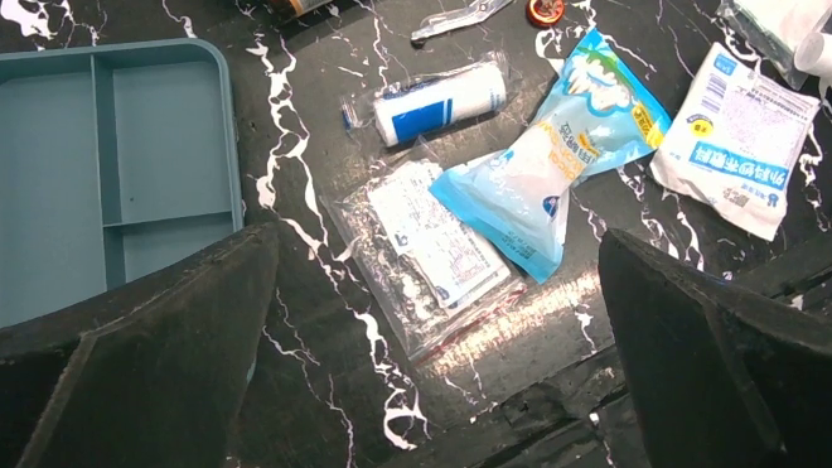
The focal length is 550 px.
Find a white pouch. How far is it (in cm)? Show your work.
Position in the image: (734, 140)
Edges: (680, 110), (791, 167)
Apparent span = √((791 − 680)² + (167 − 110)²) = 125 px
Real span ≈ 8.9 cm
Distance = focal length × real span / apparent span = 550 × 8.9 / 125 = 39.2 cm
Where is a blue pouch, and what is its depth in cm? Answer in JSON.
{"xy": [600, 124], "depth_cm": 36.0}
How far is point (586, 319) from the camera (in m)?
0.363
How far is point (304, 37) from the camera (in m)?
0.367
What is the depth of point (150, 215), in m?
0.337
